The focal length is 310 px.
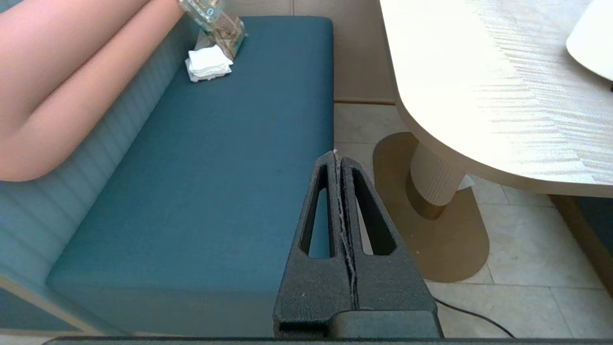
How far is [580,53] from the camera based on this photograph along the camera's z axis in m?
0.461

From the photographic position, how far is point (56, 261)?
1.875ft

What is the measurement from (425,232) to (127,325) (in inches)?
37.09

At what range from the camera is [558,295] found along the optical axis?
3.313 ft

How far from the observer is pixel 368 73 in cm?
157.4

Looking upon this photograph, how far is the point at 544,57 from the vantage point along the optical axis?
50.7cm

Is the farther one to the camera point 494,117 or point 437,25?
point 437,25

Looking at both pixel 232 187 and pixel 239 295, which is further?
pixel 232 187

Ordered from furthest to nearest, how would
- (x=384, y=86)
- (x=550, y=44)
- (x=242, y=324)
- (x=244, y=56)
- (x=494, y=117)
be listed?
(x=384, y=86) > (x=244, y=56) > (x=242, y=324) > (x=550, y=44) > (x=494, y=117)

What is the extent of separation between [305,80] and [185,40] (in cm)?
43.6

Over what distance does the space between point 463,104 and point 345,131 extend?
3.734ft

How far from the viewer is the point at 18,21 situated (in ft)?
1.556

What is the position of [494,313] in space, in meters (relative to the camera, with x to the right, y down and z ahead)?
(0.587, 0.427, 0.973)

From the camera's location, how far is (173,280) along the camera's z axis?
1.780ft

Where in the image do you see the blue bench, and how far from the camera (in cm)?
(201,191), 67.1 cm

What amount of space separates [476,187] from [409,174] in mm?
315

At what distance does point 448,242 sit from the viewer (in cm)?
109.7

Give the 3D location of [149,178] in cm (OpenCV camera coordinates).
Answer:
(-35.3, 0.5, 69.7)
